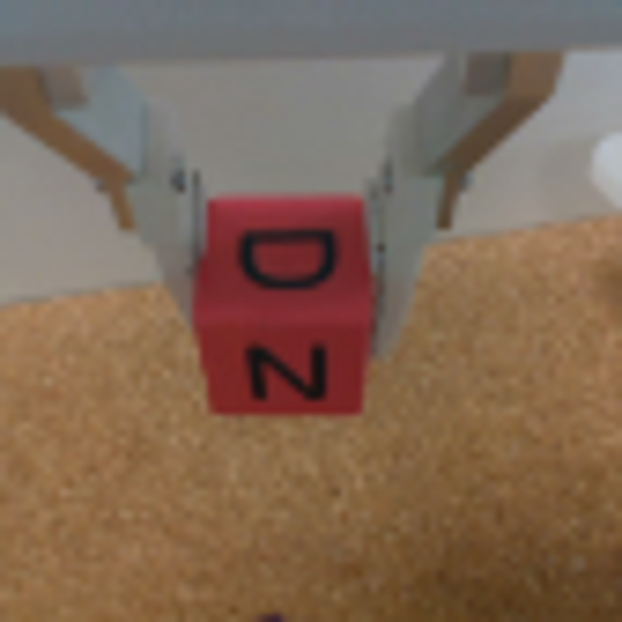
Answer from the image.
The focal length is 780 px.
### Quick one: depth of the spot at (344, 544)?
Estimated at 32.5 centimetres.

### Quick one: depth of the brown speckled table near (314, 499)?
Estimated at 34.0 centimetres.

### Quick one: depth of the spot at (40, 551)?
Estimated at 31.8 centimetres.

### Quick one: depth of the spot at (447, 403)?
Estimated at 38.3 centimetres.

